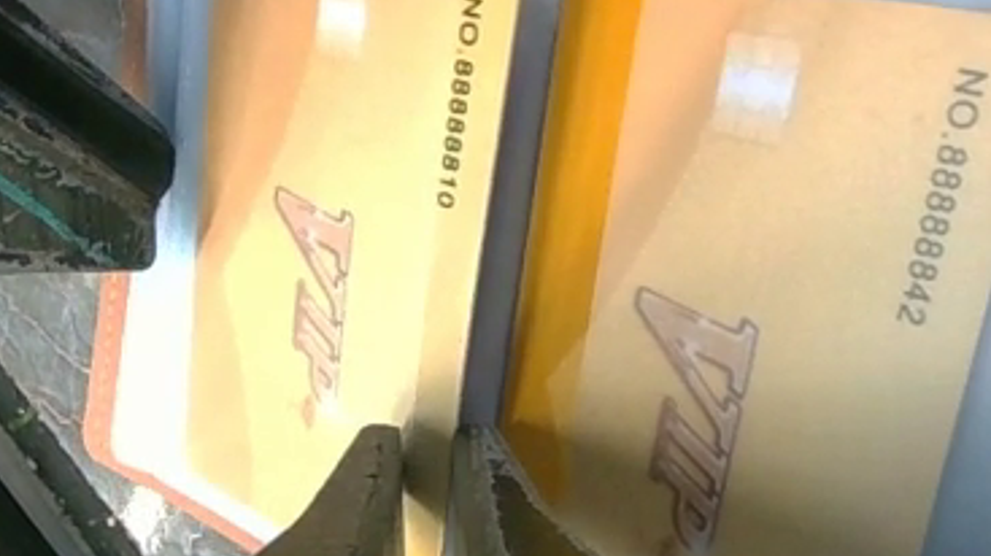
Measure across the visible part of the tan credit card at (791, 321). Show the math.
Physical span ~ 5.1 cm
Edges: (525, 281), (973, 349)
Span in the image = sqrt((973 - 525)**2 + (349 - 281)**2) = 453 px
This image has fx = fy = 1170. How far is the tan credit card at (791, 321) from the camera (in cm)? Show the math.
Depth = focal length * physical span / span in the image = 1170 * 5.1 / 453 = 13.2 cm
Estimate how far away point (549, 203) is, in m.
0.140
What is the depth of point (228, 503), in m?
0.177
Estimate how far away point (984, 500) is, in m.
0.115
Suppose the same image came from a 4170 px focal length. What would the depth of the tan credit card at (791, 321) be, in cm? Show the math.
Depth = focal length * physical span / span in the image = 4170 * 5.1 / 453 = 46.9 cm
